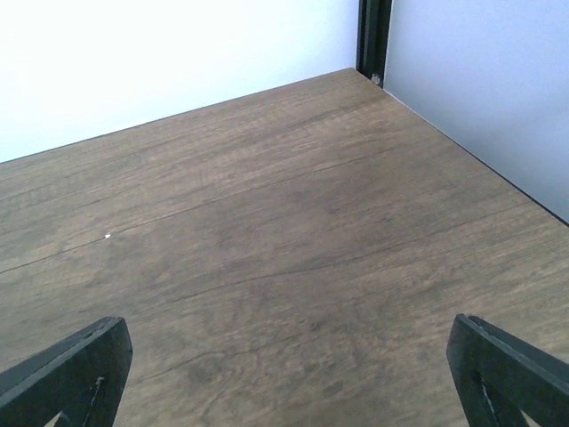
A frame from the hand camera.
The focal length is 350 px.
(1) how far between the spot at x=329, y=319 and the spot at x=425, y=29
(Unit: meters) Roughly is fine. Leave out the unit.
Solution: 0.33
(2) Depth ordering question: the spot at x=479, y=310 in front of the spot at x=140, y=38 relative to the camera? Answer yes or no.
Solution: Yes.
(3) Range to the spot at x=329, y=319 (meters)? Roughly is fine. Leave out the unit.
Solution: 0.20
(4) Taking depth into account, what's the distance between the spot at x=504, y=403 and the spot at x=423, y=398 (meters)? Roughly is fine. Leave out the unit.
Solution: 0.10
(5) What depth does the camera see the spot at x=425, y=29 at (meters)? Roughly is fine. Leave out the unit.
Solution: 0.37
